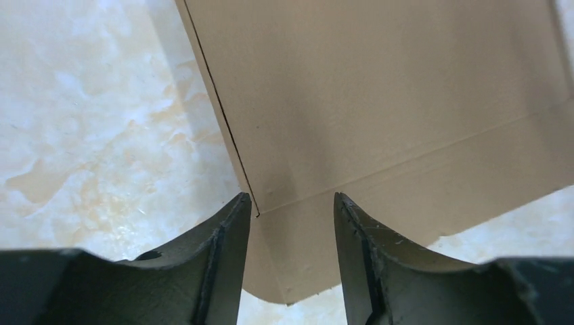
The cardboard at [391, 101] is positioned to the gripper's right.
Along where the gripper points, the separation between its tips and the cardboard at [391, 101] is 7.4 cm.
